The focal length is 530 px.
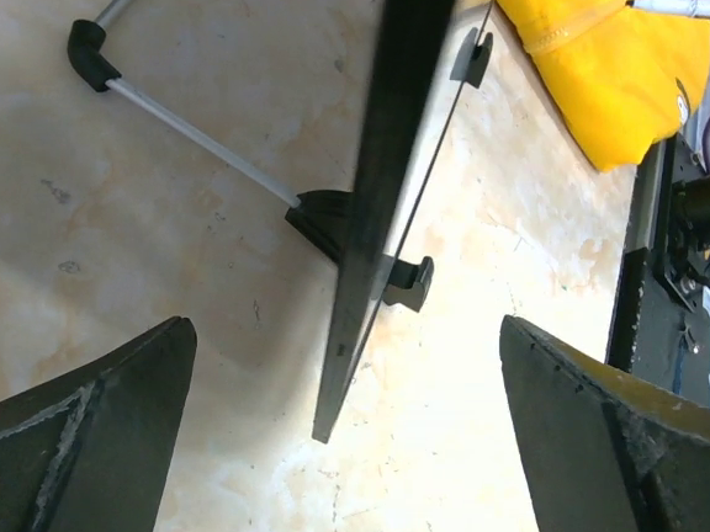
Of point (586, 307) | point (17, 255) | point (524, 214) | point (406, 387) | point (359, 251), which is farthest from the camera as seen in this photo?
point (586, 307)

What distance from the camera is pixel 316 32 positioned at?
0.865 ft

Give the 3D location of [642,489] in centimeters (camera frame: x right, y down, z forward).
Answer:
(4.2, 3.3, 7.8)

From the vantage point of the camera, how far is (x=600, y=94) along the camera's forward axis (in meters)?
0.392

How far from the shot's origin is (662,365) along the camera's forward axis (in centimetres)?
41.0

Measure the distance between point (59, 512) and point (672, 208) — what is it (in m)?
0.526

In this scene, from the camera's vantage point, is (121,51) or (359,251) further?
(121,51)

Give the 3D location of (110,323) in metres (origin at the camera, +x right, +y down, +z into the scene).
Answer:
(-0.081, 0.019, 0.174)

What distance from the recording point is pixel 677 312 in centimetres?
44.9

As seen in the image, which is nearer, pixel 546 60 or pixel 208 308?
pixel 208 308

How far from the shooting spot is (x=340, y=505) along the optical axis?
21.2 cm

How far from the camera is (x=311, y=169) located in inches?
9.52

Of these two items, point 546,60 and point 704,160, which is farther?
point 704,160

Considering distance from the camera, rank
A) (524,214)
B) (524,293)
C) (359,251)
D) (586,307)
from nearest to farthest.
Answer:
(359,251)
(524,293)
(524,214)
(586,307)

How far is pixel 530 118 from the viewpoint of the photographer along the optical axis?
1.247 feet

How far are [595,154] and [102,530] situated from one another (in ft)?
1.373

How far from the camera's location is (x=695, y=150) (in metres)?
0.564

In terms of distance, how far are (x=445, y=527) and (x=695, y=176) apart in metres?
0.472

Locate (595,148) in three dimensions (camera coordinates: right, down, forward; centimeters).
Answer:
(18.6, -9.1, 41.2)

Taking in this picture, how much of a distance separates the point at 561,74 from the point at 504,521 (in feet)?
0.993

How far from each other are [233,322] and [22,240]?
7.5cm

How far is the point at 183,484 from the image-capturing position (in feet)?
0.578

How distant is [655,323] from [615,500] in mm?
386
